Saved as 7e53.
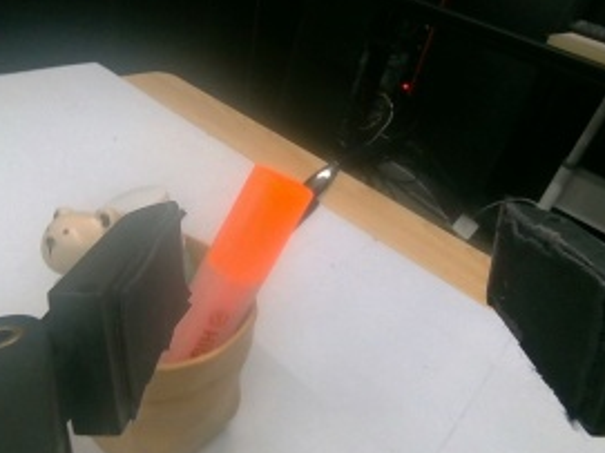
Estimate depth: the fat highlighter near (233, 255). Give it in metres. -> Depth: 0.172 meters.
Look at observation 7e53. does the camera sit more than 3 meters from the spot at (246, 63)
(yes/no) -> No.
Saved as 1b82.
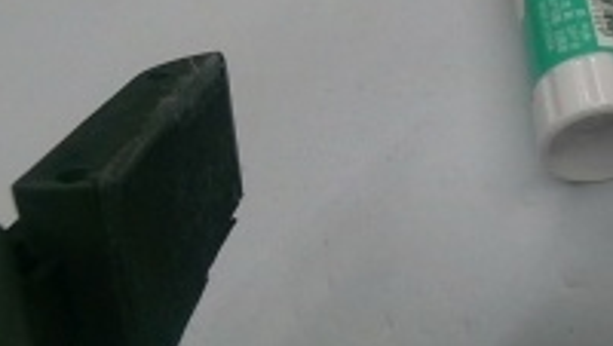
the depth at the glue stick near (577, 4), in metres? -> The depth is 0.135 meters.
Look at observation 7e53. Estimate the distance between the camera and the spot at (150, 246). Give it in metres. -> Depth: 0.081 meters.
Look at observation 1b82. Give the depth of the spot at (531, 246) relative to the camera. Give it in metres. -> The camera is 0.137 meters from the spot at (531, 246).
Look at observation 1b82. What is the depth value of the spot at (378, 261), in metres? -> It's 0.152 meters away.
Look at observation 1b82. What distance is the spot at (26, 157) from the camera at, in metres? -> About 0.229 meters.
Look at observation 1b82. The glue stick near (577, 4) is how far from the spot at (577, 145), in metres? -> About 0.032 meters, straight-line.
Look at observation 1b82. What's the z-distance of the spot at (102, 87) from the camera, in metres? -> It's roughly 0.235 meters from the lens.
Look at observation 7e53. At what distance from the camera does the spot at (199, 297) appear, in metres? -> About 0.178 meters from the camera.
